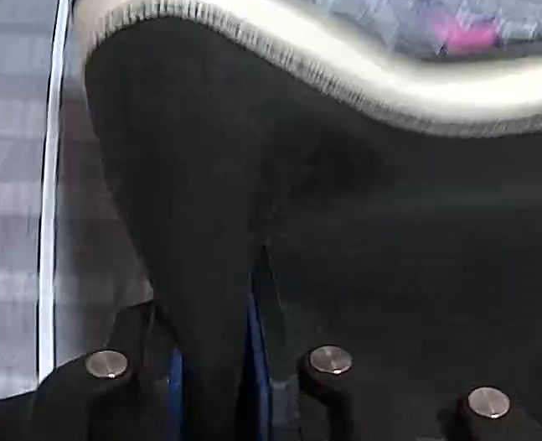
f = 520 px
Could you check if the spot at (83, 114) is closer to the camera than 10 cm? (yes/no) No
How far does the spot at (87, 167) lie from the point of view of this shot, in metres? About 0.208 m
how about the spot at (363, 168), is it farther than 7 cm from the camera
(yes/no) Yes
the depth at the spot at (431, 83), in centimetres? About 20.0 cm
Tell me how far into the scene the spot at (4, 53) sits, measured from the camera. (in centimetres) About 21.8 cm
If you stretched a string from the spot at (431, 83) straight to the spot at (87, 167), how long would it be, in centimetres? About 14.8 cm
